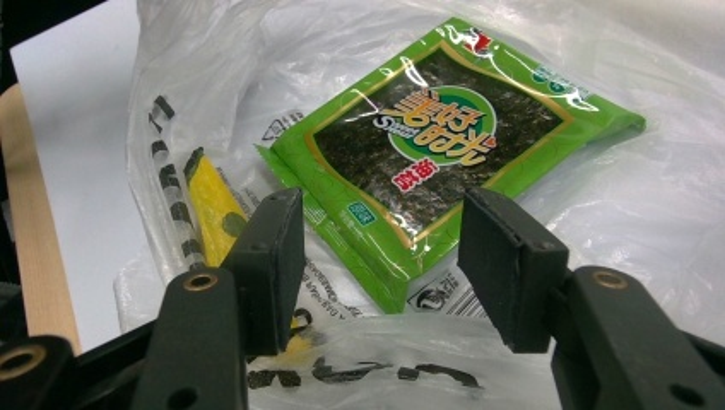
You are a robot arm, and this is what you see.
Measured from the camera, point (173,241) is 16.4 cm away.
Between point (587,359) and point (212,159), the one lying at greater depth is point (212,159).
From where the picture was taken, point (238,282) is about 7.1 cm away.
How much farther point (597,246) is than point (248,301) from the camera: 7.6 cm.
